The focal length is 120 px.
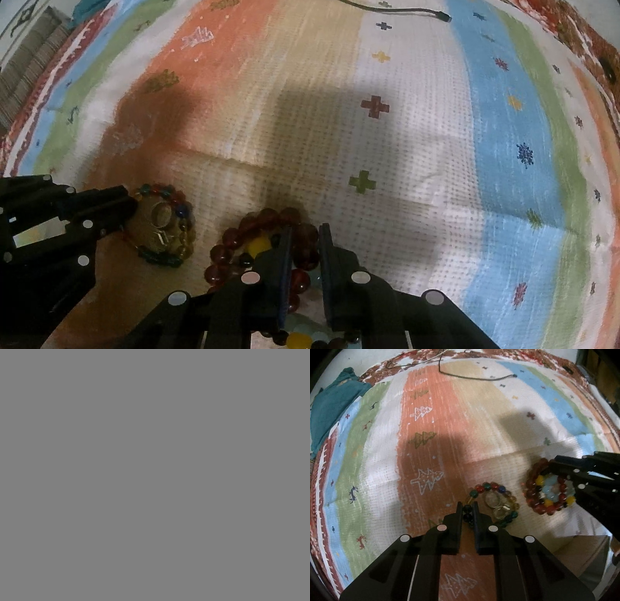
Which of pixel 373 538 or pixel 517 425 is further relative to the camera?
pixel 517 425

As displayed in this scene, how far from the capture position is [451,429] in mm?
164

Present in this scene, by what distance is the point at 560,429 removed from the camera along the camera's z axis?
165 mm

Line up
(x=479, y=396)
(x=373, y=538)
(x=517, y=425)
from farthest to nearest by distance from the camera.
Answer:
1. (x=479, y=396)
2. (x=517, y=425)
3. (x=373, y=538)

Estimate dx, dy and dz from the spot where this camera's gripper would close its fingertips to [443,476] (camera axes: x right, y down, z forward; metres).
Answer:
(-0.028, -0.035, 0.009)

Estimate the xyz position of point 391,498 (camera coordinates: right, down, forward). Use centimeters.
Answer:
(-9.7, 2.7, 12.9)

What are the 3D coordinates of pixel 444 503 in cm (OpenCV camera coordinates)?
(-2.6, 3.0, 12.9)

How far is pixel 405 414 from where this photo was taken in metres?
0.18

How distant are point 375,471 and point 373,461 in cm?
2.2

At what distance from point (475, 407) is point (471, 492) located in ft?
0.47

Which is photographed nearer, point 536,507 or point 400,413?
point 536,507

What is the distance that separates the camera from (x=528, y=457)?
0.489ft

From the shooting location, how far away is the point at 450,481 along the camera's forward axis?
0.14 m

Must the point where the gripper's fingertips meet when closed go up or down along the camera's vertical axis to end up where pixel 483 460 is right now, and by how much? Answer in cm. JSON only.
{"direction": "up", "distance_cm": 5.6}

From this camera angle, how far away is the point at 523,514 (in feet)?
0.42

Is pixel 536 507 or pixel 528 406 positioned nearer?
pixel 536 507

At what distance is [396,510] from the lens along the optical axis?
4.91 inches

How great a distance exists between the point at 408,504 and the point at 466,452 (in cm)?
9.7

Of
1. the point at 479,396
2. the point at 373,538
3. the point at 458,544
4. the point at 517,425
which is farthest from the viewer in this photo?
the point at 479,396

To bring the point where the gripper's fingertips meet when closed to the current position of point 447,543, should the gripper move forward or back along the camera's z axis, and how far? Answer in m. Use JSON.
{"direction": "back", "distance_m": 0.064}

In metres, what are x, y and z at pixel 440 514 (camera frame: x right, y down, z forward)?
(-0.030, 0.042, 0.125)

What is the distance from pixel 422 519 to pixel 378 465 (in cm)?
10.8

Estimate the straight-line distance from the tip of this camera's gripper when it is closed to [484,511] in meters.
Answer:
0.02

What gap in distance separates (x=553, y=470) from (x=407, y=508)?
7.43 inches

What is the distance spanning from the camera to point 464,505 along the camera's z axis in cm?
12.4

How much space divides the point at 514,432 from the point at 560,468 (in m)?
0.09

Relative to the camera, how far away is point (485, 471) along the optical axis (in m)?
0.14
